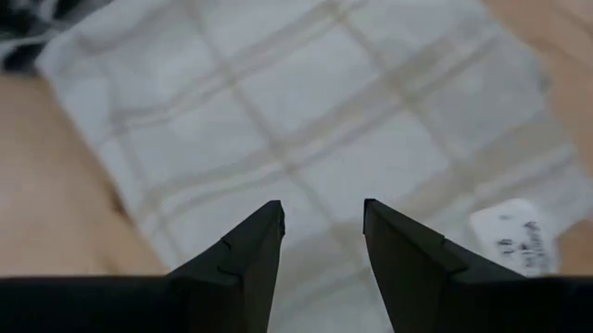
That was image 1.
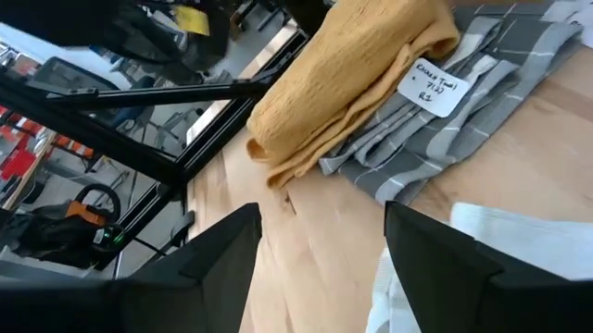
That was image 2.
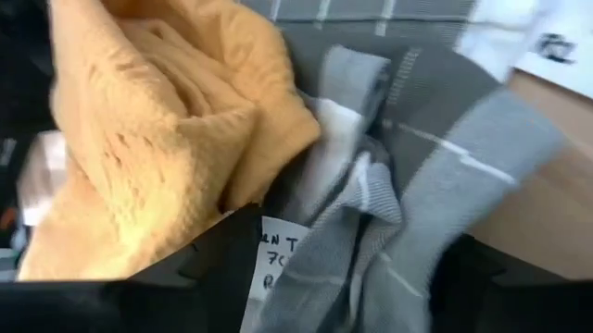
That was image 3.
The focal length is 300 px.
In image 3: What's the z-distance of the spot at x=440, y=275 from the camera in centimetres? 7.3 centimeters
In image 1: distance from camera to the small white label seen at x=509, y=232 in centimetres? 17.1 centimeters
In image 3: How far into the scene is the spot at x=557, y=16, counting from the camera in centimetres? 8.9 centimeters
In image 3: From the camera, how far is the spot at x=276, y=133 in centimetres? 11.1 centimeters
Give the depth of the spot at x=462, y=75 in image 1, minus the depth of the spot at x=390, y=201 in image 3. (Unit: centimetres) 10.5 centimeters
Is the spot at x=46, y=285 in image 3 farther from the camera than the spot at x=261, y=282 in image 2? nope
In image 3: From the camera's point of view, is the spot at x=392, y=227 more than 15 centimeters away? nope
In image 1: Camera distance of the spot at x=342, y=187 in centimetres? 18.9 centimeters
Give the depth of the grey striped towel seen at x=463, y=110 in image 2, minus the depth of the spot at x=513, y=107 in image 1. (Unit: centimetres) 4.9 centimeters
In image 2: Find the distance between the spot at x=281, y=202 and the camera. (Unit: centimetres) 35.0 centimeters
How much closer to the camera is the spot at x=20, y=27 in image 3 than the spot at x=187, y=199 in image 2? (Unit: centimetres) 31.7 centimeters
